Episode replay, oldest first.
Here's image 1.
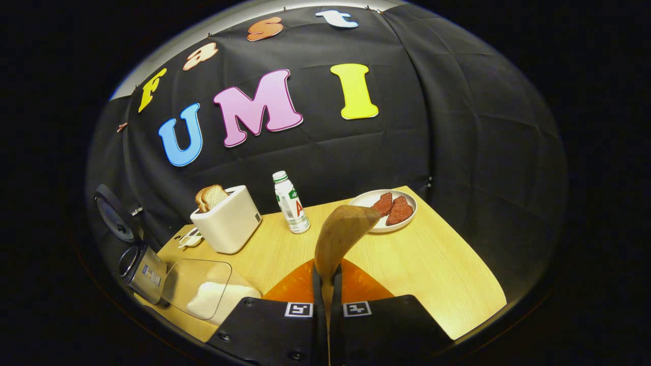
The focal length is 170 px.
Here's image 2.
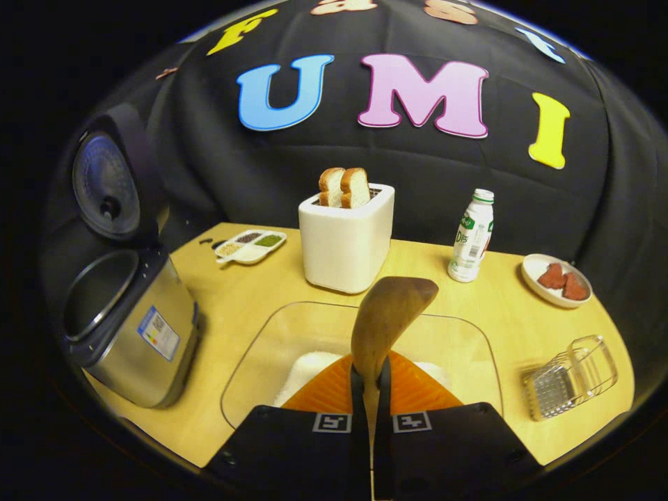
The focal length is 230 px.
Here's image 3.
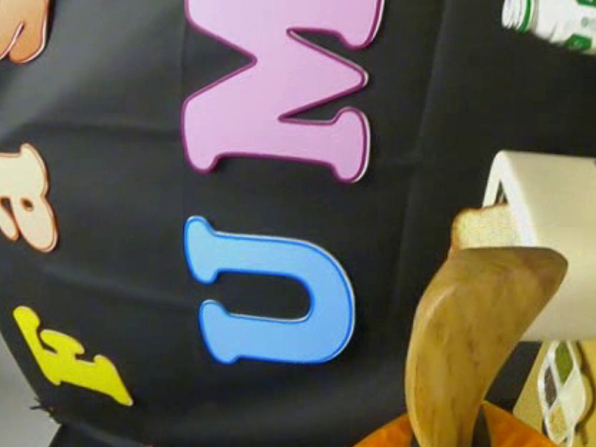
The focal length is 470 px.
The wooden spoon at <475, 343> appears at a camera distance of 9.4 centimetres.
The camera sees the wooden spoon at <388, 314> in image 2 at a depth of 9.5 centimetres.
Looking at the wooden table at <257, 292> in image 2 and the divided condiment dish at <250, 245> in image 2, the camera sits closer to the wooden table.
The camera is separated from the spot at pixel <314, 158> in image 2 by 61.2 centimetres.
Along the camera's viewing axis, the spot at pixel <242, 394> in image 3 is 93.6 centimetres out.
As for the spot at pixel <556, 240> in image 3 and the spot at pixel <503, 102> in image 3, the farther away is the spot at pixel <503, 102> in image 3.
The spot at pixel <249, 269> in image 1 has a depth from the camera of 33.5 centimetres.
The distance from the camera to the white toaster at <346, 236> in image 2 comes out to 32.6 centimetres.
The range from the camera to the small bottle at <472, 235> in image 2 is 34.2 centimetres.
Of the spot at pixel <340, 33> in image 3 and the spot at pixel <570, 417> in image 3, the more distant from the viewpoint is the spot at pixel <340, 33> in image 3.
